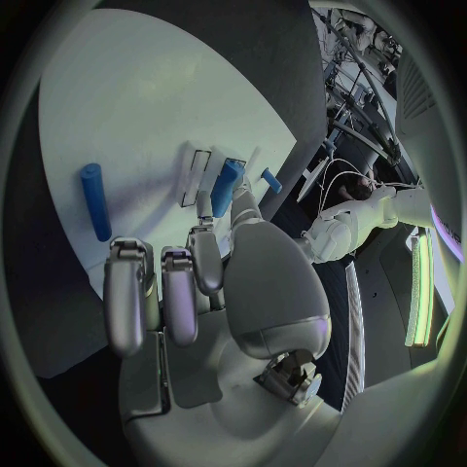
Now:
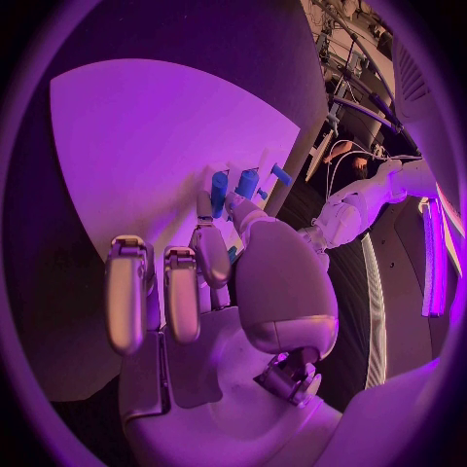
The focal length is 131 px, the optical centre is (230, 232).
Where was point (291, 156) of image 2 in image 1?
[284, 167]
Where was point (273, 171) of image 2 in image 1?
[264, 176]
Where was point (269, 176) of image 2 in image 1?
[258, 180]
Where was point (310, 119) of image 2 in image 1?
[308, 135]
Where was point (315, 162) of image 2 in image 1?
[308, 185]
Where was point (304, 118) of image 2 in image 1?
[301, 131]
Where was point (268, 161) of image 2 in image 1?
[258, 162]
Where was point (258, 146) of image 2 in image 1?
[250, 142]
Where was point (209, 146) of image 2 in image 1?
[197, 121]
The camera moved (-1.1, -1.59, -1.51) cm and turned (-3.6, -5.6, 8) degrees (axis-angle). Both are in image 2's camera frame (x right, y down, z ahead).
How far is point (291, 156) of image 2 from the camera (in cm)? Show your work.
Same point in image 1: (284, 167)
Lens distortion: too large to triangulate
Depth by eye ≈ 33.2 cm
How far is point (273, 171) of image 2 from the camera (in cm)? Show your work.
Same point in image 1: (264, 176)
Lens distortion: too large to triangulate
Depth by eye ≈ 24.5 cm
